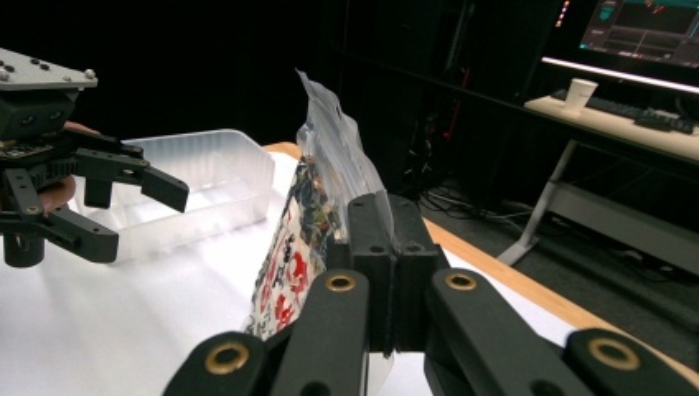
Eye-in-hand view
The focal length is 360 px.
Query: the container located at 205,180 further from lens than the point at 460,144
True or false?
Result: false
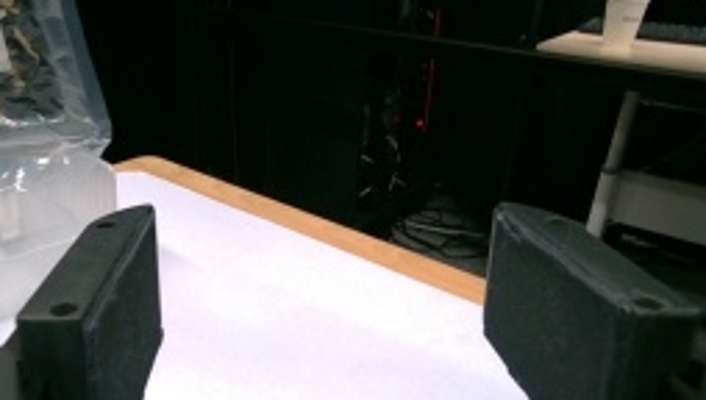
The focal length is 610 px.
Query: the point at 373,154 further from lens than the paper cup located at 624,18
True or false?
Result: true
